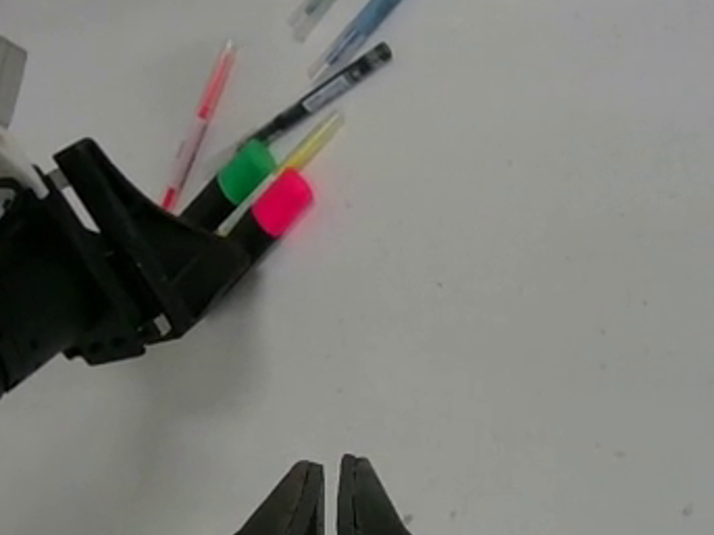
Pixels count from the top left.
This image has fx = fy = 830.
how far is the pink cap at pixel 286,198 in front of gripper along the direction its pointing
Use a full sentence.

Along where the gripper points, the separation between its tips and the pink cap at pixel 286,198 is 283 mm.

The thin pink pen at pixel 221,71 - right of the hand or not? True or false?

False

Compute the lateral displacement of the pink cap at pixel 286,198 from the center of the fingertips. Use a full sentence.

The horizontal offset in the image from the tool tip to the pink cap at pixel 286,198 is 35 mm to the left.

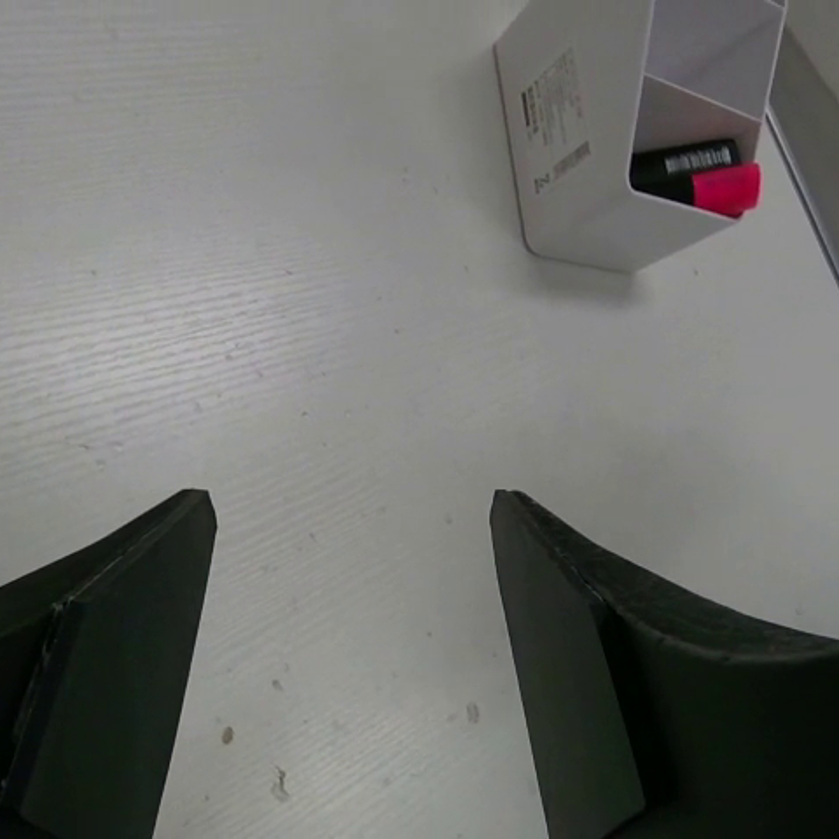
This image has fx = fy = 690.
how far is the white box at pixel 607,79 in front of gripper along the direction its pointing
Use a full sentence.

Along where the gripper points, the separation between its tips and the white box at pixel 607,79 is 250 mm.

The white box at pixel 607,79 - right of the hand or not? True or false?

True

